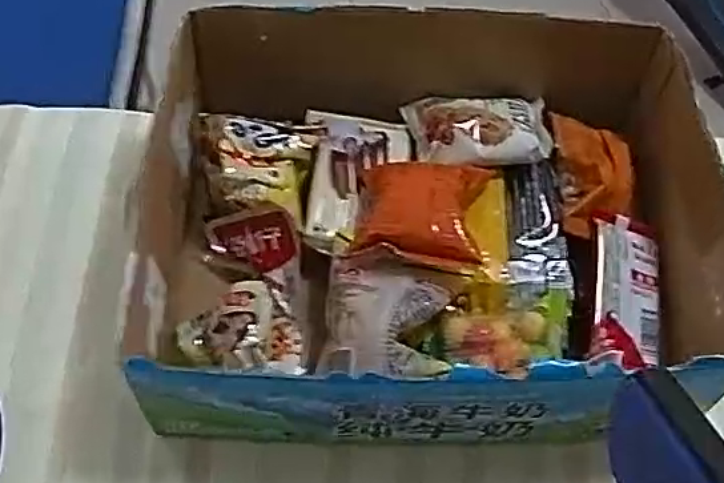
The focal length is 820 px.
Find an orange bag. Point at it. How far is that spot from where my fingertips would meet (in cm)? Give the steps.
Where the fingertips would meet: pixel (297, 365), depth ~ 13.1 cm
Orange bag: pixel (409, 204), depth ~ 45.7 cm
Forward = object depth - fingertip depth = 45.7 - 13.1 = 32.6 cm
Right of the fingertips ~ 6.2 cm
Down from the fingertips ~ -0.5 cm
Distance = sqrt(forward**2 + right**2 + down**2) = sqrt(32.6**2 + 6.2**2 + (-0.5)**2) = 33.2 cm
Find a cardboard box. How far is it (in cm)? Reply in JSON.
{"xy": [623, 77], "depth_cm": 53.6}
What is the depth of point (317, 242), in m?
0.493
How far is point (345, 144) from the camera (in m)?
0.534
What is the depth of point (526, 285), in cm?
47.1
